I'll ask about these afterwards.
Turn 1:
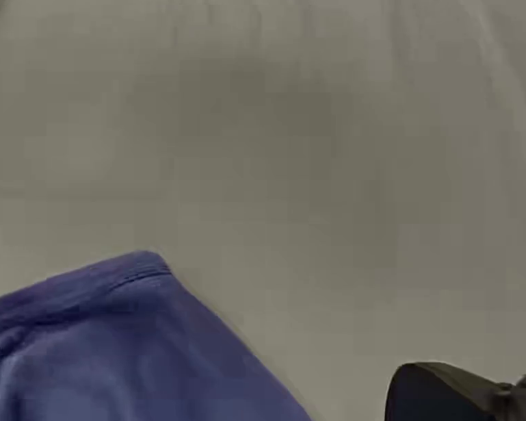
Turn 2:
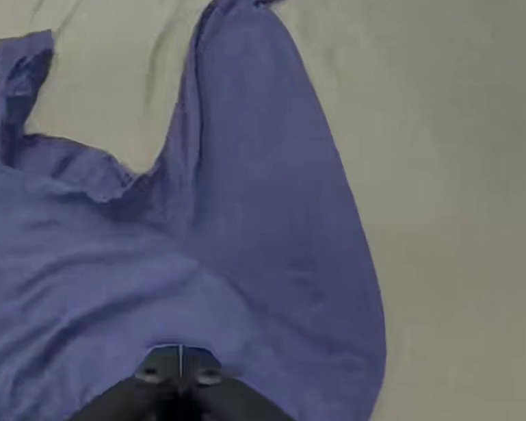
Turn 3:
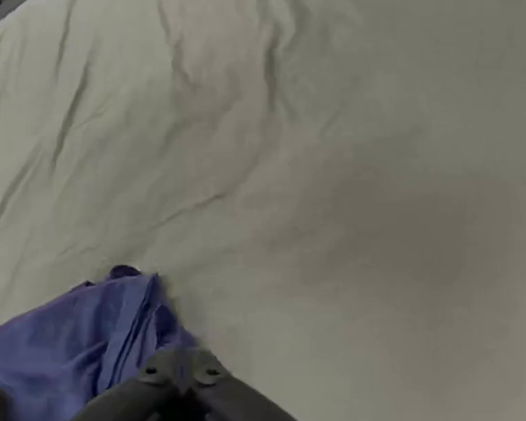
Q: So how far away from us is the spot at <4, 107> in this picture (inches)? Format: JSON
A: {"answer_in": 26.4}
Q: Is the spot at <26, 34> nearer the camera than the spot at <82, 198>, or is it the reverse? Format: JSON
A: {"answer": "spot at <82, 198>"}
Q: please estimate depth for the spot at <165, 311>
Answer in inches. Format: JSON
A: {"answer_in": 12.5}
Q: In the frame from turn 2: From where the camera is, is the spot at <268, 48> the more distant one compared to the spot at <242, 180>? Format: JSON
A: {"answer": true}
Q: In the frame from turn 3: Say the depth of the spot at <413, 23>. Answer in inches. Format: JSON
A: {"answer_in": 15.3}
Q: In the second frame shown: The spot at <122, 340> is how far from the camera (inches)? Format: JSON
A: {"answer_in": 9.9}
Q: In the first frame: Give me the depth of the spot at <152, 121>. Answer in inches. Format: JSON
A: {"answer_in": 8.1}
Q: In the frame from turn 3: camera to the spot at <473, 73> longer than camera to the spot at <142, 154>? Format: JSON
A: {"answer": false}
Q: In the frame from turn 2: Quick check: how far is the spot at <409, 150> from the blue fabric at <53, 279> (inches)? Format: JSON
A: {"answer_in": 12.4}
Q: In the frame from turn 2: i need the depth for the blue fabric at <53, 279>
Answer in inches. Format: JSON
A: {"answer_in": 10.8}
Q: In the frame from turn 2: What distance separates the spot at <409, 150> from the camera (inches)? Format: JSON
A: {"answer_in": 12.8}
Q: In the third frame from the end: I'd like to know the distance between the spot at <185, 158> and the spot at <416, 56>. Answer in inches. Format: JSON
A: {"answer_in": 6.8}
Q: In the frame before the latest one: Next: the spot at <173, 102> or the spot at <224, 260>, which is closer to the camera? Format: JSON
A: {"answer": "spot at <224, 260>"}
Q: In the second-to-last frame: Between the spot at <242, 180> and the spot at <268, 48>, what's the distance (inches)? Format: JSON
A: {"answer_in": 7.0}
